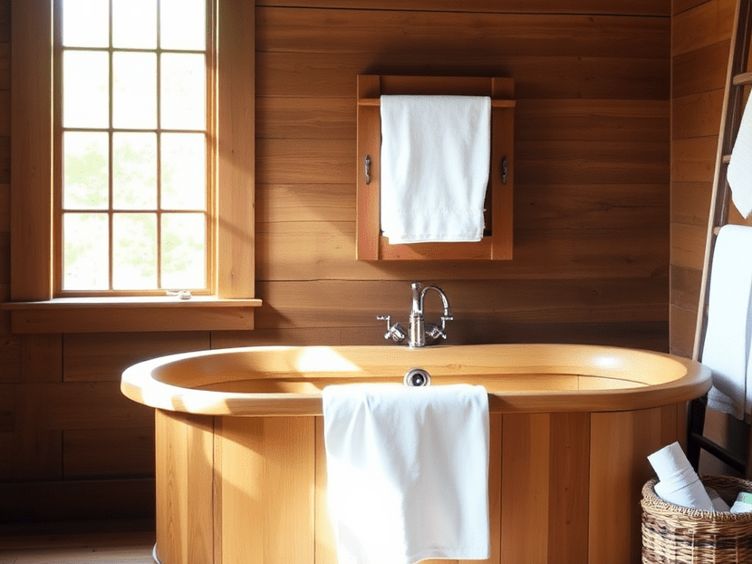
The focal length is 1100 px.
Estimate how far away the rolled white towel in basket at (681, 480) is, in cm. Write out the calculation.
Edges: (668, 444), (708, 511)
Actual size ≈ 19.7 cm
Size in pixels = √((708 − 668)² + (511 − 444)²) = 78 px
Depth = focal length × actual size ÷ size in pixels = 1100 × 19.7 ÷ 78 = 277.8 cm
